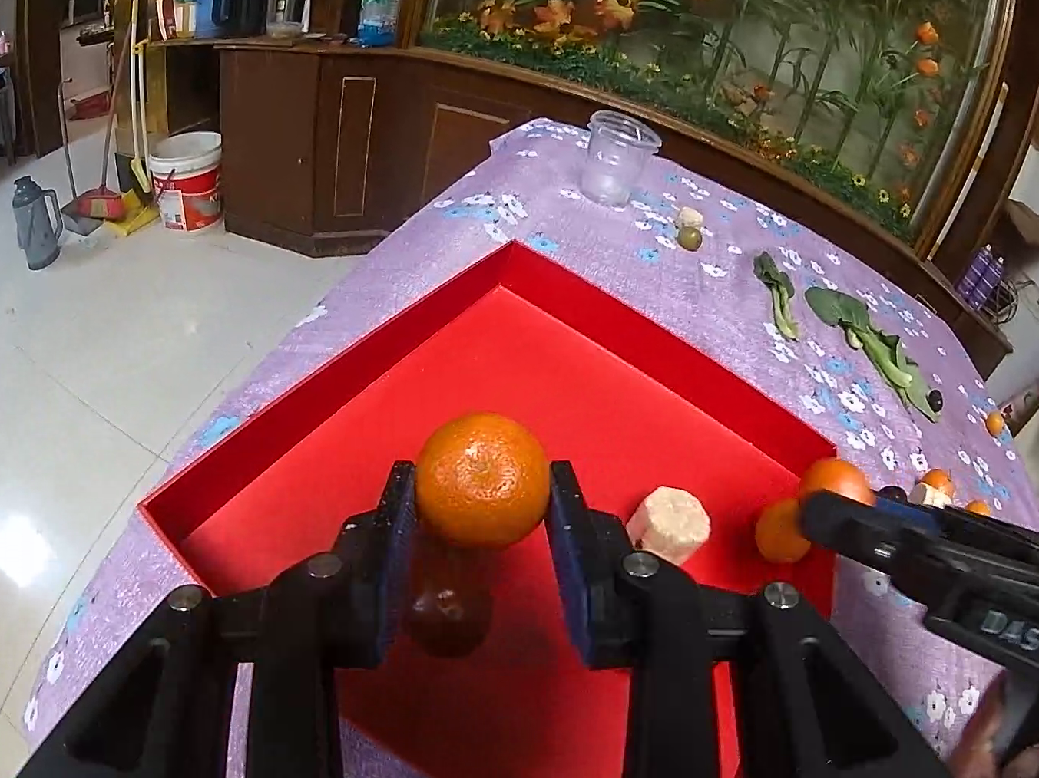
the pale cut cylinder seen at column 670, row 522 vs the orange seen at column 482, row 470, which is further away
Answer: The farther one is the pale cut cylinder.
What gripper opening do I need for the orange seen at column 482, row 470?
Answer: Maybe 3.2 centimetres.
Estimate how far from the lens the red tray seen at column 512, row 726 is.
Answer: The red tray seen at column 512, row 726 sits about 11.9 centimetres away.
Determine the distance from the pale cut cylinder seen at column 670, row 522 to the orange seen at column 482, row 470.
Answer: 10.4 centimetres
